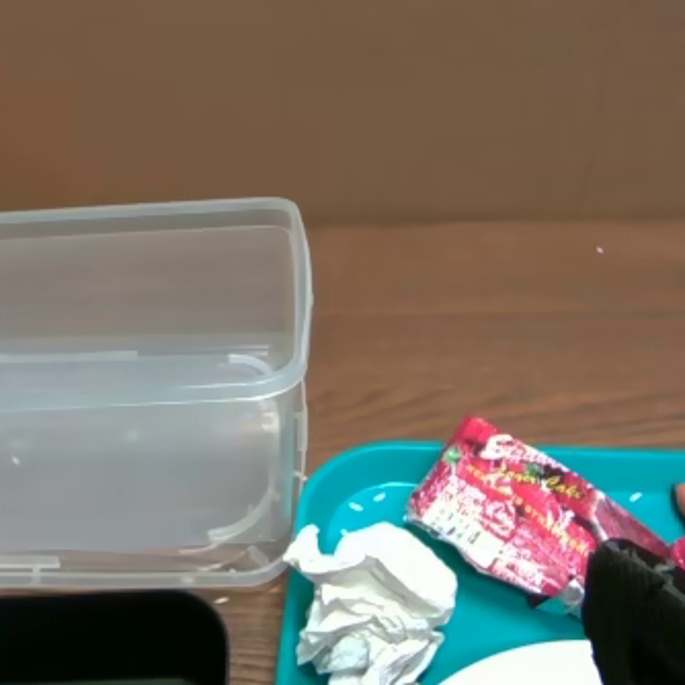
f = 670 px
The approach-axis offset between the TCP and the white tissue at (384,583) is 109 millimeters.
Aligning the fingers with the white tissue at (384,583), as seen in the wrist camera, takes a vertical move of 120 millimeters down.
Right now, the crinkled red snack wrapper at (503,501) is 226 millimeters from the gripper tips.
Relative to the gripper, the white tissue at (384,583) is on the right.
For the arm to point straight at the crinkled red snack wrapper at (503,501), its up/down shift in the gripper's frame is 124 millimeters down.
